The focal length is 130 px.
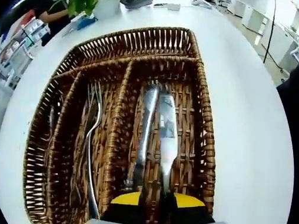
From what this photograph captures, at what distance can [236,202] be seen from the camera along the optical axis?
93 millimetres

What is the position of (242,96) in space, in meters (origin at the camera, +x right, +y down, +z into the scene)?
(0.147, -0.032, 0.159)

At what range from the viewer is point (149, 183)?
4.72 inches

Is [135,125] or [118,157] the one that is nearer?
[118,157]

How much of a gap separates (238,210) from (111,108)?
222 millimetres

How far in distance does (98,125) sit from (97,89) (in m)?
0.06

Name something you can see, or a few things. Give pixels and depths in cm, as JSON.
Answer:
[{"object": "fork", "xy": [89, 162], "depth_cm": 13.8}, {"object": "wicker basket", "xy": [206, 139], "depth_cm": 8.9}, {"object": "white counter", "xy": [246, 122], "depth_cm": 14.0}, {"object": "knife", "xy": [168, 134], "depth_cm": 13.7}]

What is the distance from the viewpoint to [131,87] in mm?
154

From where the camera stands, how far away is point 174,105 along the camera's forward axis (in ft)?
0.50

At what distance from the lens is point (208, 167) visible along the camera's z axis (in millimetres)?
78

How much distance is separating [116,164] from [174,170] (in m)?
0.06

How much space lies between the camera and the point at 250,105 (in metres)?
0.15

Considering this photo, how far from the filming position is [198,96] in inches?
5.02

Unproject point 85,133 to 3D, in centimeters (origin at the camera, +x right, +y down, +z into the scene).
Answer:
(-9.1, 2.7, 15.8)

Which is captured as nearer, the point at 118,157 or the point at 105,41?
the point at 118,157

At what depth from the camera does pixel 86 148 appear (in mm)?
149

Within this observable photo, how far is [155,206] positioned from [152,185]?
0.081 feet

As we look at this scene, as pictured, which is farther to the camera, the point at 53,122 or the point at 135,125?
the point at 53,122
